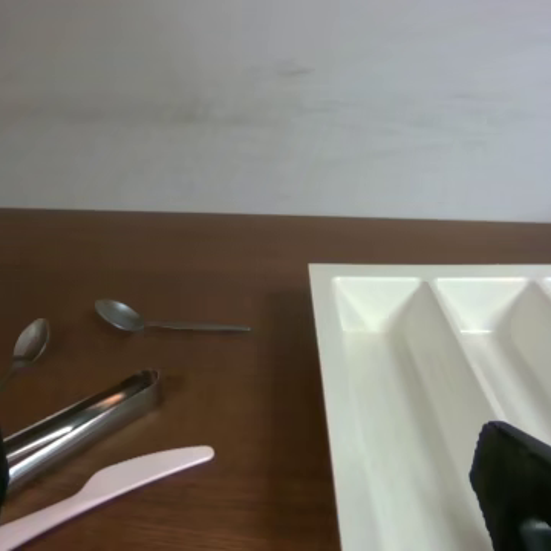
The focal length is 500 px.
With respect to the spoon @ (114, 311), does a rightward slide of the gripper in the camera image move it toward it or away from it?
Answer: away from it
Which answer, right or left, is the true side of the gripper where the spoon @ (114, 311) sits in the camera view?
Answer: left
